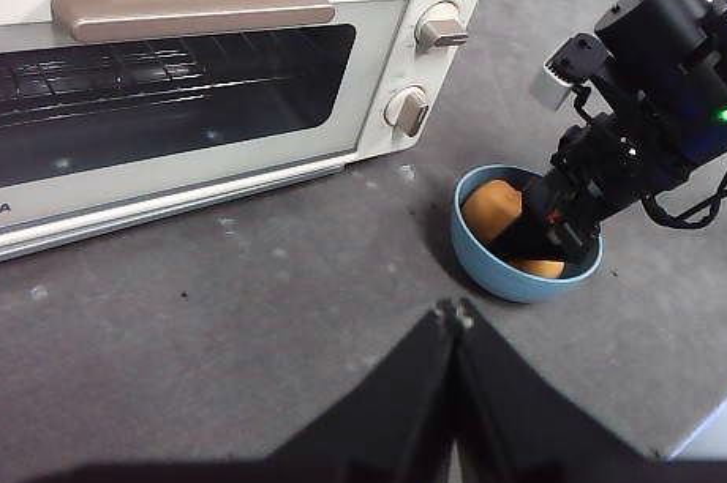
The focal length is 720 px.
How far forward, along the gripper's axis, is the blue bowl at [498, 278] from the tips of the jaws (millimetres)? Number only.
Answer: 350
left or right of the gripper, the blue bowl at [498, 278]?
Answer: right
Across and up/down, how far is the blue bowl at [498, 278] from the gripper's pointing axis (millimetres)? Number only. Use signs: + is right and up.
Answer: 32, -176
